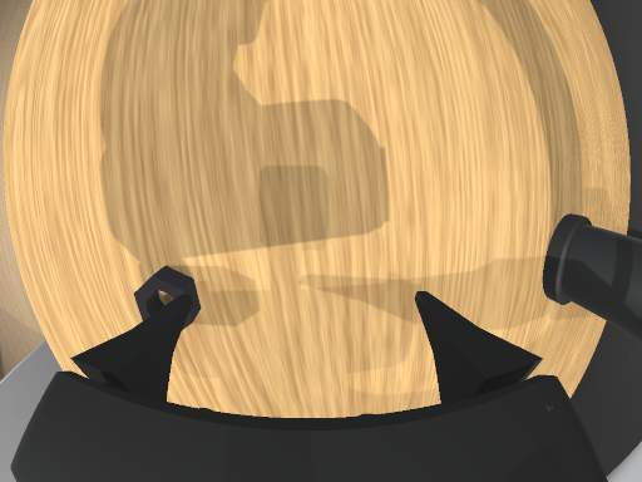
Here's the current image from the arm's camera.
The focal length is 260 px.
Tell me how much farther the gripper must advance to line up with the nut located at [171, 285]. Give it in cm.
0.8 centimeters forward.
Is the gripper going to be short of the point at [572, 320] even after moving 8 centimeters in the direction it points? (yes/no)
no
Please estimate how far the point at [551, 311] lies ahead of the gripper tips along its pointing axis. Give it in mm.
44 millimeters more.
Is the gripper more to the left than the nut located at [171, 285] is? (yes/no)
no
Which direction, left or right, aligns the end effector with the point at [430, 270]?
Easy: right.
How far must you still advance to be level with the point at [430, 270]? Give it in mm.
That'd be 40 millimeters.
